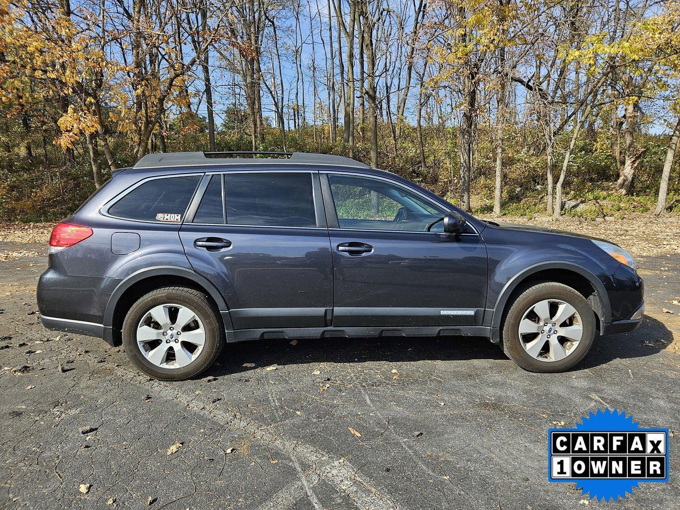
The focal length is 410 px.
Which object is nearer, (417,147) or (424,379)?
(424,379)

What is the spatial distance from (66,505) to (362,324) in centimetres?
224

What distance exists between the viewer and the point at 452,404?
10.2 ft

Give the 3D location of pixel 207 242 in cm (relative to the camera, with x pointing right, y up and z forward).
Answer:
(-109, 11, 339)

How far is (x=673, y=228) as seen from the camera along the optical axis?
483 inches

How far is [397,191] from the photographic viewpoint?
3.69 meters

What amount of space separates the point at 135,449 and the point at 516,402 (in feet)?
8.72

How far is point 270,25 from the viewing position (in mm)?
20875

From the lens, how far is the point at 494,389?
10.9 feet

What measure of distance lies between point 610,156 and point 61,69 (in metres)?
19.4

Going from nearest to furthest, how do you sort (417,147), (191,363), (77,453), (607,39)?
(77,453), (191,363), (607,39), (417,147)

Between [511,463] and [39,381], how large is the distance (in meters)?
3.63

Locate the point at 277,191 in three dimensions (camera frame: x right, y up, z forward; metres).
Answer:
(-0.54, 0.55, 3.58)

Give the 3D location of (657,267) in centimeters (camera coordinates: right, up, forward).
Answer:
(591, -24, 770)

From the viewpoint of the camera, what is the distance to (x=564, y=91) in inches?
657

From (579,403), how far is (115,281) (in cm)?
370

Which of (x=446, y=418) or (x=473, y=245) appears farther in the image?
(x=473, y=245)

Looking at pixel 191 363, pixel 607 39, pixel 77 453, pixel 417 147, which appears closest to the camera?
pixel 77 453

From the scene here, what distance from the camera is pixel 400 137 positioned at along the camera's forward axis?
24438 mm

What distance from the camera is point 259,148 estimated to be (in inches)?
816

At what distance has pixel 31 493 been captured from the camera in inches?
86.6

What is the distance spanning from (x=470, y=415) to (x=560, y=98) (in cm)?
1650

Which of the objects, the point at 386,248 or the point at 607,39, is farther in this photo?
the point at 607,39
